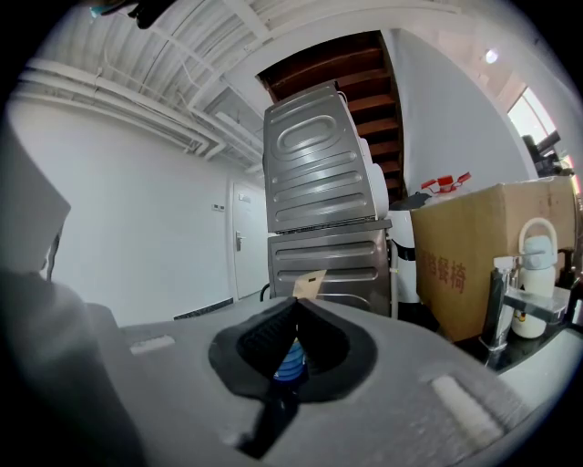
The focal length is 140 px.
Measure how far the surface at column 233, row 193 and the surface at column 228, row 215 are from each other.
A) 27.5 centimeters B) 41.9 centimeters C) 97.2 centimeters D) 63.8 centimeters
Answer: B) 41.9 centimeters
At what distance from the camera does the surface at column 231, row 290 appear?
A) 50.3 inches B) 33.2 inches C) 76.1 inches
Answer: C) 76.1 inches
